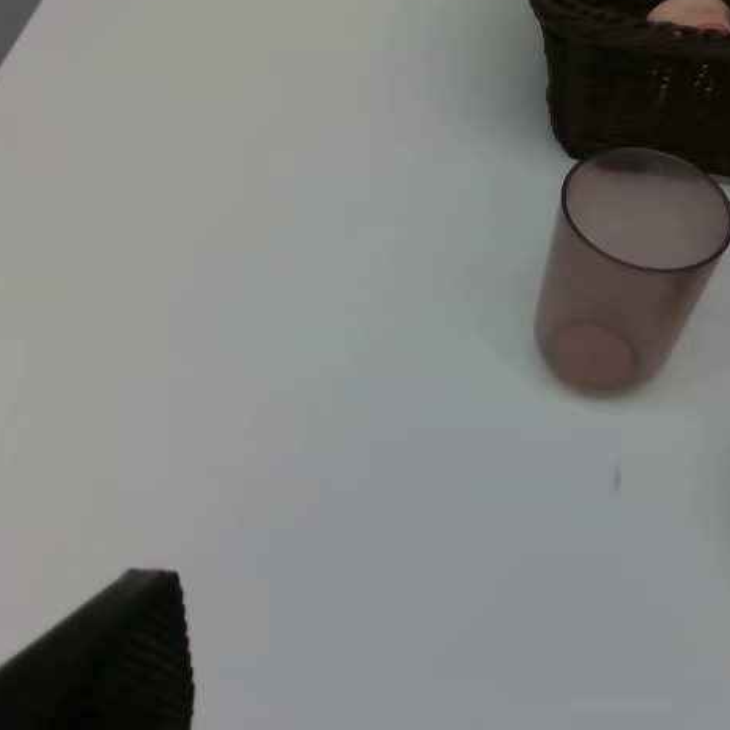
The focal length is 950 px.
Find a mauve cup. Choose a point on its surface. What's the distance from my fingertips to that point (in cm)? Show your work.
Where the fingertips would meet: at (505, 592), depth ≈ 12.4 cm
Mauve cup: at (644, 230), depth ≈ 40.6 cm
Forward = object depth - fingertip depth = 40.6 - 12.4 = 28.2 cm
Right of the fingertips ≈ 6.7 cm
Down from the fingertips ≈ -8.5 cm
Straight-line distance = sqrt(forward^2 + right^2 + down^2) = sqrt(28.2^2 + 6.7^2 + (-8.5)^2) = 30.2 cm
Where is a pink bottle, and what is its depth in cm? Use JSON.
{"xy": [693, 5], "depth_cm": 53.4}
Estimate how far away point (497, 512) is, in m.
0.40
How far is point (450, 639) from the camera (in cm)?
36.1
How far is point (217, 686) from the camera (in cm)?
34.3
